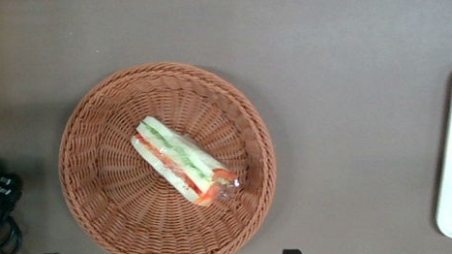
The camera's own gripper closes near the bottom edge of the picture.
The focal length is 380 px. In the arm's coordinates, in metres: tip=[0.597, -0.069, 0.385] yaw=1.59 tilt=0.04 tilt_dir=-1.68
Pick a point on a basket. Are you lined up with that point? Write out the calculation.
Basket: pixel (121, 202)
Where the gripper would land: (225, 123)
Error right in the image ≈ -0.158 m
Error up in the image ≈ -0.119 m
Image right, in the arm's axes = (cos(yaw), sin(yaw)) = (cos(1.59), sin(1.59)) = (-0.019, 1.000)
Image up, in the arm's axes = (-sin(yaw), cos(yaw)) = (-1.000, -0.019)
Move = error right × image right + error up × image up = -0.158 × (-0.019, 1.000) + (-0.119) × (-1.000, -0.019) = (0.122, -0.156) m
Goal = tip + move = (0.597, -0.069) + (0.122, -0.156) = (0.719, -0.225) m
Length of the move = √(0.122² + (-0.156)²) = 0.198 m
Lined up (within 0.02 m)? 0.198 ≥ 0.02, so no
